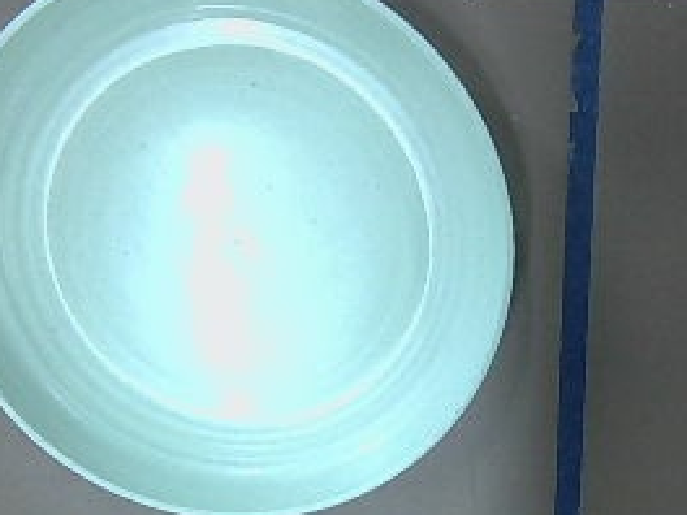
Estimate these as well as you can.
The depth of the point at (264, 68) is 43 cm.
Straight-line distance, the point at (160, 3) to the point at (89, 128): 5 cm.
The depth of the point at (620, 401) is 45 cm.
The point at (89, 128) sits 44 cm from the camera.
